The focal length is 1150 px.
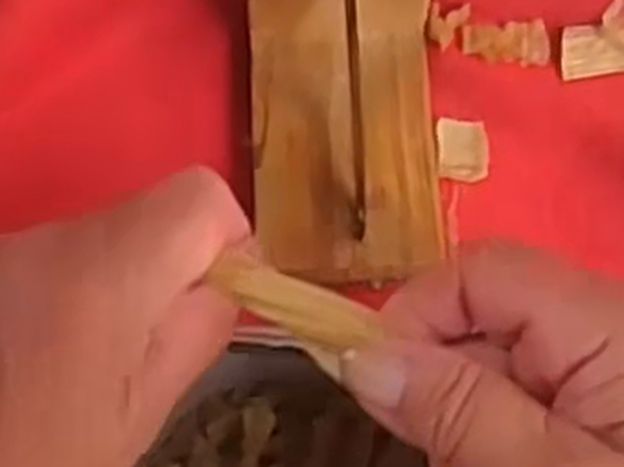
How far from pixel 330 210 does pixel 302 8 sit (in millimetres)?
67

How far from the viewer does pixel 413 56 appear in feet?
1.279

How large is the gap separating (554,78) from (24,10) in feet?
0.600

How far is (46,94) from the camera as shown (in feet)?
1.267

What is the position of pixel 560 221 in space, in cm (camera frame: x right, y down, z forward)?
(8.2, -0.4, 37.9)

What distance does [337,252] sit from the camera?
0.359 metres

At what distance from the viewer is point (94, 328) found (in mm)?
277

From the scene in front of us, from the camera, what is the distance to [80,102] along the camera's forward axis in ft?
1.272

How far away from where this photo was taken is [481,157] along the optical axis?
0.386 m

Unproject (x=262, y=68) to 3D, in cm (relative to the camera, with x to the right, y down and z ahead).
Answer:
(-1.7, -5.6, 38.6)

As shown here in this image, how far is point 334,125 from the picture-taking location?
377 mm

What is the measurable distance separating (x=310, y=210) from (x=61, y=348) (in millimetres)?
112

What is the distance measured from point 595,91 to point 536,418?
19.1cm

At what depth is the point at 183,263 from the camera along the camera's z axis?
0.286 meters

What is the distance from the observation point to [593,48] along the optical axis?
400 mm

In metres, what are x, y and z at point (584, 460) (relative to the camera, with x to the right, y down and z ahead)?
(0.052, 0.044, 0.223)
